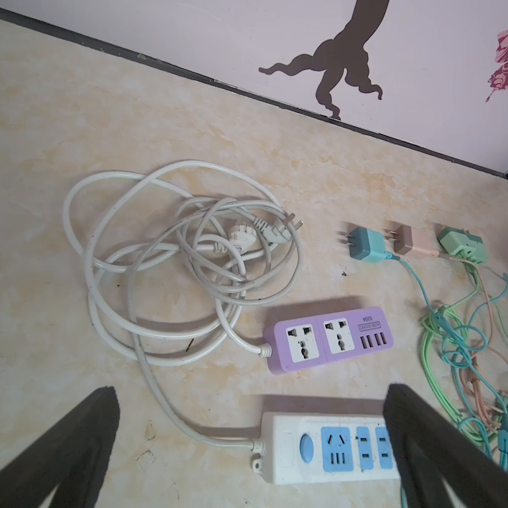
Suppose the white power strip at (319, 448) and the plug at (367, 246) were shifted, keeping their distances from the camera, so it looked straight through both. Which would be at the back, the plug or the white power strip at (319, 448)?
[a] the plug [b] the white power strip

a

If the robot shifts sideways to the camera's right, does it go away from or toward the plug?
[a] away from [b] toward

b

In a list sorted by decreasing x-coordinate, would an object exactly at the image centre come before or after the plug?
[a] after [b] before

a

